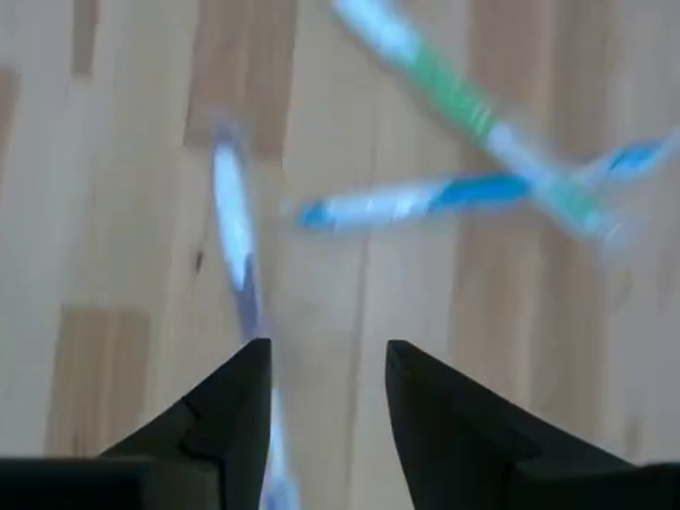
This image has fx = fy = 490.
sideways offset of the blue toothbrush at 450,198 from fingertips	right 69 mm
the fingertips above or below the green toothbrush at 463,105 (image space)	below
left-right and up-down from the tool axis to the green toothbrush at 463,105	right 79 mm and up 49 mm
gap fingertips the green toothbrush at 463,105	187 mm
